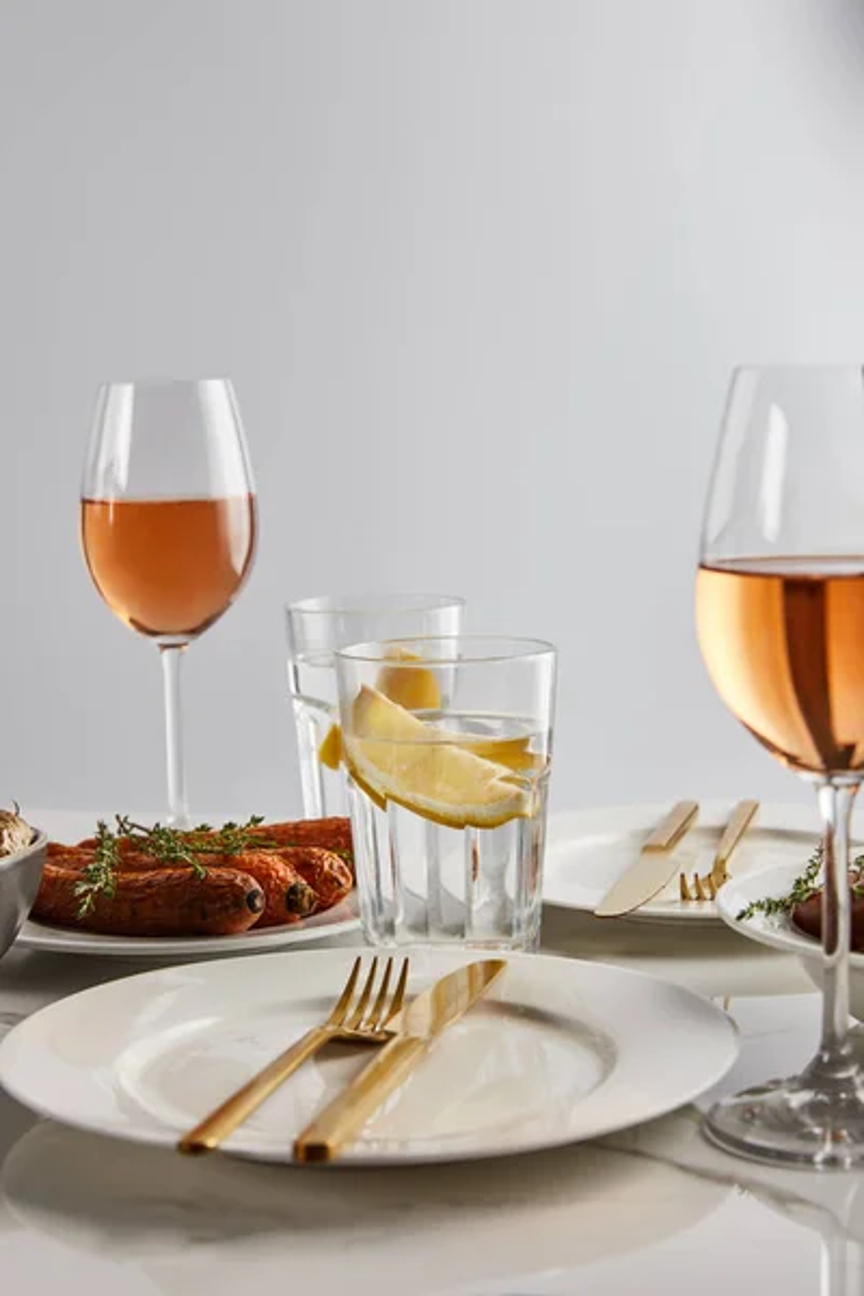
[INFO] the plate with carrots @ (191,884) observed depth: 1137 mm.
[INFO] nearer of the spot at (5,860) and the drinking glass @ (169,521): The spot at (5,860).
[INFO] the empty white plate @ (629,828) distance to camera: 1328 mm.
